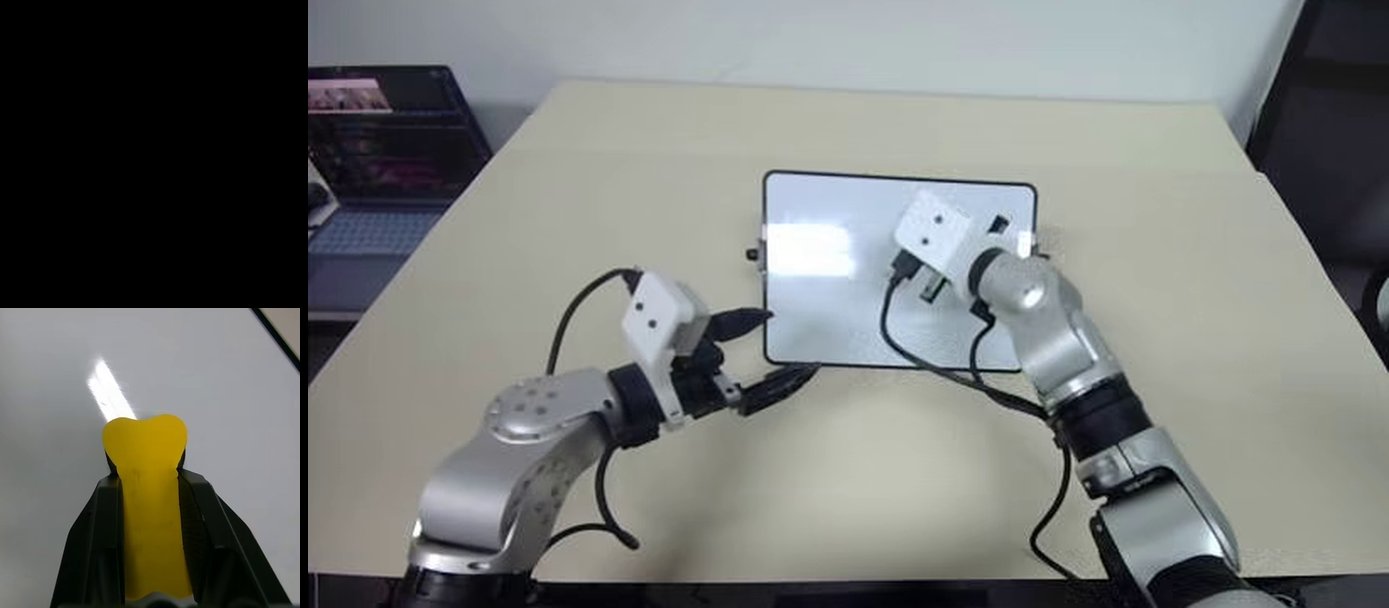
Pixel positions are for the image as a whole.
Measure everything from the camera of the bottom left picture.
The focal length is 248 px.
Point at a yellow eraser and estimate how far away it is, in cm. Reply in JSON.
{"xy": [146, 496], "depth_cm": 8.7}
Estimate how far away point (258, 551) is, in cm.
6.2
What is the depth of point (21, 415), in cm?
12.5
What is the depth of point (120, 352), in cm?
13.5
